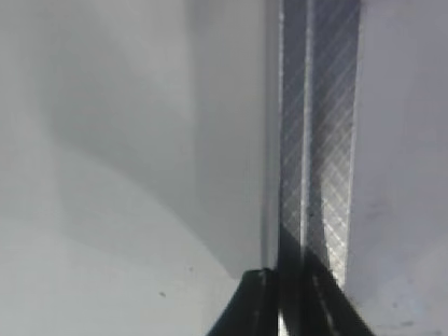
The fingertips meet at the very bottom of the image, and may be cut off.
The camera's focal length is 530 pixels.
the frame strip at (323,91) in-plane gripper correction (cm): 0.7 to the right and 5.2 up
